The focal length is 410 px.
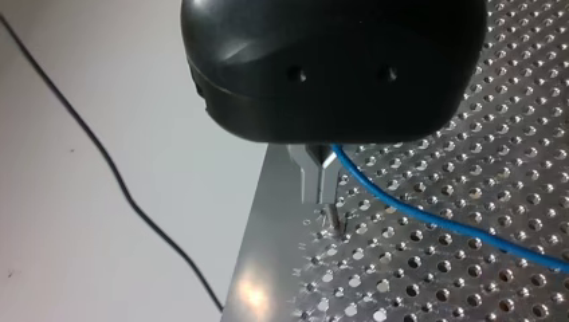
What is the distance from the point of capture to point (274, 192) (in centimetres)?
34.3

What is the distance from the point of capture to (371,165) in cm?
33.8

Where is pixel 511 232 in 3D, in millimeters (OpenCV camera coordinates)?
(159, 42, 292)

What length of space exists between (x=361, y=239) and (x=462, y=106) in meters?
0.15

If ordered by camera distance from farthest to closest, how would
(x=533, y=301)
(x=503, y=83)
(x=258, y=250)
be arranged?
(x=503, y=83)
(x=258, y=250)
(x=533, y=301)

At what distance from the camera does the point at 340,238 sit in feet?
1.03

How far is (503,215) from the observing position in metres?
0.30

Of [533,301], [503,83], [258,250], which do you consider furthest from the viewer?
[503,83]

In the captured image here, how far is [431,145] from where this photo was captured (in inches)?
13.27

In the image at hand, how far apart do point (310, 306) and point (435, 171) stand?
0.14 meters

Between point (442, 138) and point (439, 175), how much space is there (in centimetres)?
3.4

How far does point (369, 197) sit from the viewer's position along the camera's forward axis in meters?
0.32

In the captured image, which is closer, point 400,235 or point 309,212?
point 400,235

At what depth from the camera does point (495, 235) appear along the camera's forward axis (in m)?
0.29

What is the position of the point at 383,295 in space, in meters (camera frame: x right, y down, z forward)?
(0.066, 0.086, 0.288)

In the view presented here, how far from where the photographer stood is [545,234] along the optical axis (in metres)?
0.29

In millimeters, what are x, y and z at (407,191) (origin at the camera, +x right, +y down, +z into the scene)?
(93, 14, 321)

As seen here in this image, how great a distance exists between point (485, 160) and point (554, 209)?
0.06 meters

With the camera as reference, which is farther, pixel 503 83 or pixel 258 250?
pixel 503 83

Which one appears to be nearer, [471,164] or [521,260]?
[521,260]

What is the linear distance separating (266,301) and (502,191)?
0.20 metres

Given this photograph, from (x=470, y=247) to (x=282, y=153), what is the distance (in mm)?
167

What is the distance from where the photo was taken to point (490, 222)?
29.9 cm
